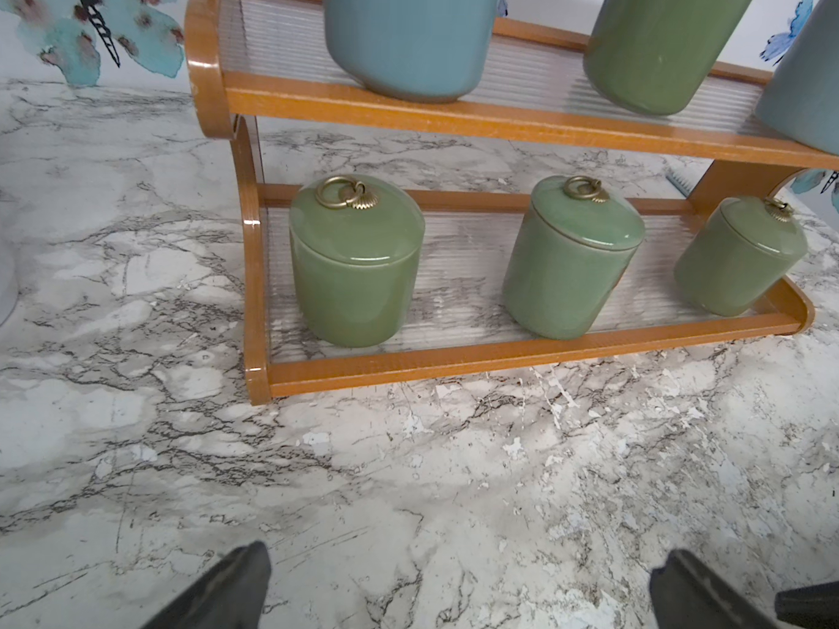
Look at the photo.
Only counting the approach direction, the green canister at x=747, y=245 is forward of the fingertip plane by 0.258 metres.
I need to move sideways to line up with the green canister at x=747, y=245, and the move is 0.230 metres to the right.
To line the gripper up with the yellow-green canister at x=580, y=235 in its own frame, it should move 0.076 metres to the right and 0.022 metres up.
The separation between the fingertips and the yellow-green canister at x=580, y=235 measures 0.204 metres.
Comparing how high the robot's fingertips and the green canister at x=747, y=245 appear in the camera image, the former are lower.
